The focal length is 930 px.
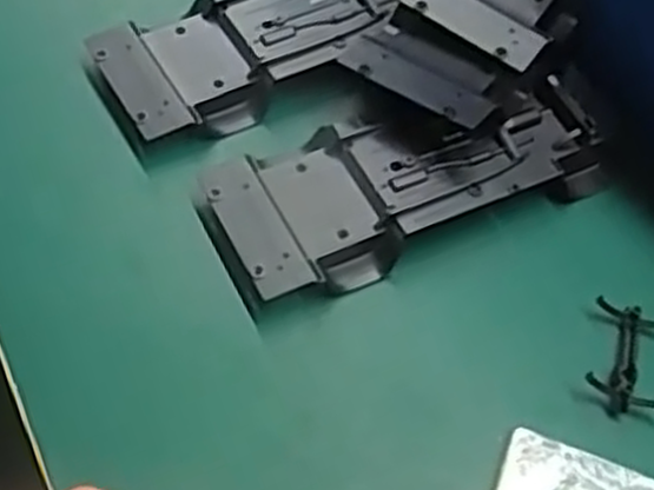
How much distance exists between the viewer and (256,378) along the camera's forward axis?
0.372m

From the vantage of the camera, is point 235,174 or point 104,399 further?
point 235,174

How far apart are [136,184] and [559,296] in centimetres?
19.7

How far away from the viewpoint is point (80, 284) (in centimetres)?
39.5

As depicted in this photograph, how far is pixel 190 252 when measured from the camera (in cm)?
40.9

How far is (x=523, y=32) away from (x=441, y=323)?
0.477ft

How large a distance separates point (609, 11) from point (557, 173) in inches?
3.43

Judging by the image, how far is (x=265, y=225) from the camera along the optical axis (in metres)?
0.397

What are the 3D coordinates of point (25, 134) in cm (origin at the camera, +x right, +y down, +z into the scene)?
(-13.8, -5.1, 43.0)

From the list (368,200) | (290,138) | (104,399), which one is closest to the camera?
(104,399)

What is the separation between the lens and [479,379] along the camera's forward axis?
1.244ft

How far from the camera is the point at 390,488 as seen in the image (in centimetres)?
34.7

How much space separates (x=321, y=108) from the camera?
455 mm

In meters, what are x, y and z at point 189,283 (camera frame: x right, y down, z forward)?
(-0.059, 0.016, 0.400)

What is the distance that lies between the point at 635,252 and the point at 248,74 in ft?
0.660

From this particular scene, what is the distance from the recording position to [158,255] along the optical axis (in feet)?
1.337

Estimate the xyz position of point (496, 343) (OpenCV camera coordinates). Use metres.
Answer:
(0.071, 0.041, 0.390)

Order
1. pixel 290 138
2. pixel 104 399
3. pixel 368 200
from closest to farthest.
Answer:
pixel 104 399
pixel 368 200
pixel 290 138

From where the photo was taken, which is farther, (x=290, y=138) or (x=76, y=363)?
(x=290, y=138)

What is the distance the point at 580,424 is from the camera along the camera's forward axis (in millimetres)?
372

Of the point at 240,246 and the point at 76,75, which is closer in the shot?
the point at 240,246

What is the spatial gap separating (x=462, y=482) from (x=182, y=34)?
252mm

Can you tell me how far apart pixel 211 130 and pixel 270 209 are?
0.059 metres
